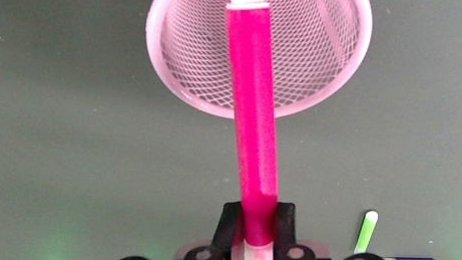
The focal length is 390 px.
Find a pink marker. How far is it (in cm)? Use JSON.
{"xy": [247, 10], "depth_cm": 11.6}
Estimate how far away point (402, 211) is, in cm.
51.0
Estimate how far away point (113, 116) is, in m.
0.30
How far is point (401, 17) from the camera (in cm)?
27.2
